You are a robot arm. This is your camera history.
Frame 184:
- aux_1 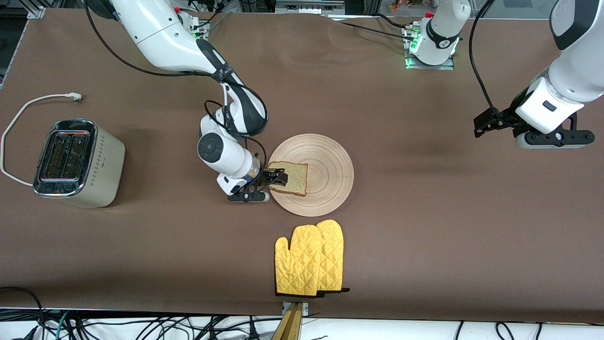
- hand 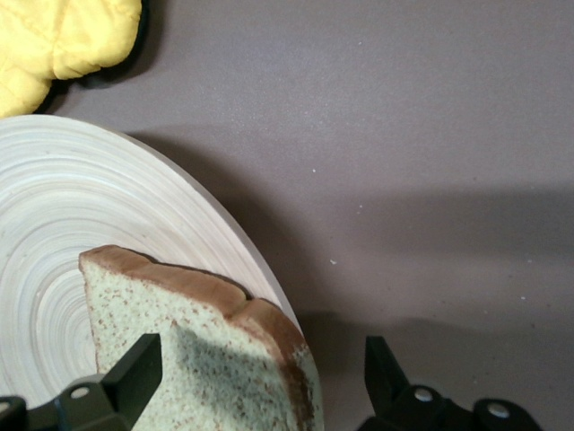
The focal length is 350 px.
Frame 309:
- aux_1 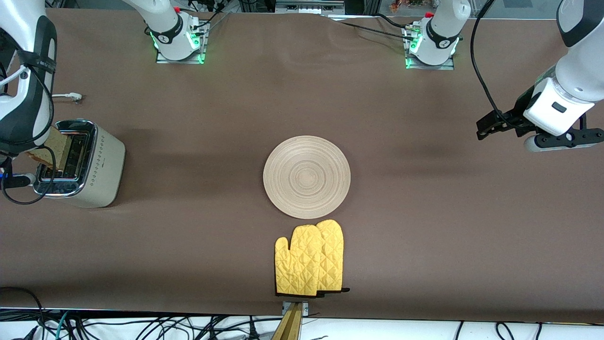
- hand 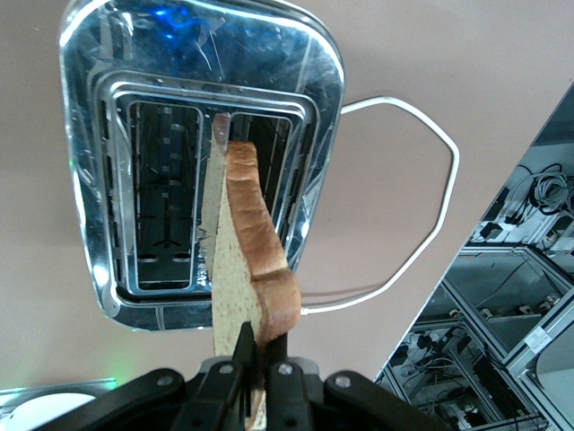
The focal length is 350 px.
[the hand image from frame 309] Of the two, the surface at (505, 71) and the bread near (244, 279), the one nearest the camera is the bread near (244, 279).
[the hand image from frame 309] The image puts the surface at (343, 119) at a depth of 41.5 cm.
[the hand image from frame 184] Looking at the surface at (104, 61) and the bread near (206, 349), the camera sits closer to the bread near (206, 349).
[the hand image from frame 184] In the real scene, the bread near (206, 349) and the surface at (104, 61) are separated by 15.4 cm, point to point.
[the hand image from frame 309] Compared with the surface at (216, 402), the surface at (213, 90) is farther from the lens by 8.6 cm.
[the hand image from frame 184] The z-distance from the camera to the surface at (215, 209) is 14.2 cm.
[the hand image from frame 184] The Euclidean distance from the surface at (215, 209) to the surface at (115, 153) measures 5.7 cm.
